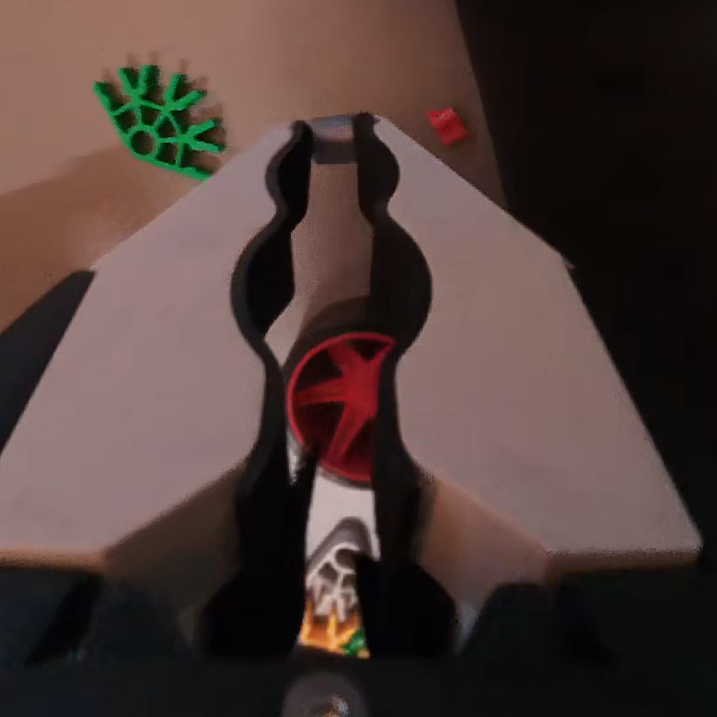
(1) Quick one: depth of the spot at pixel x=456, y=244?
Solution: approximately 99 millimeters
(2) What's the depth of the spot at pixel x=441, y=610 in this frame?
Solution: approximately 203 millimeters
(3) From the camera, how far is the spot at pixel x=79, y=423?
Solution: approximately 77 millimeters
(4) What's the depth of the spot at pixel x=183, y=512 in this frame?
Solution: approximately 70 millimeters
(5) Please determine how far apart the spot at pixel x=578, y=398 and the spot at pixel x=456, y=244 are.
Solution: approximately 28 millimeters
